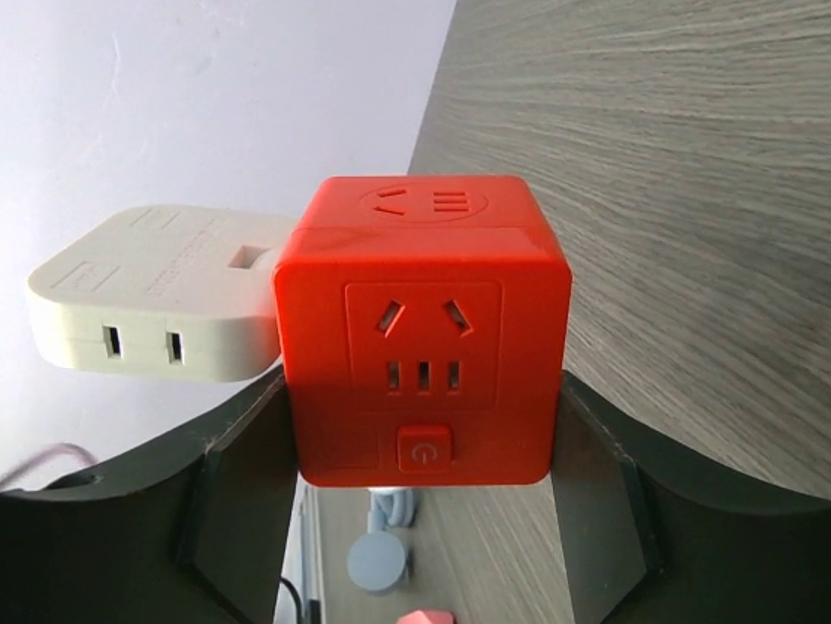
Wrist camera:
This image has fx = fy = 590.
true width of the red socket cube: 5.8 centimetres.
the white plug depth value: 12.5 centimetres.
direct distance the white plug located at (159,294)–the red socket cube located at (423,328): 5.8 centimetres.
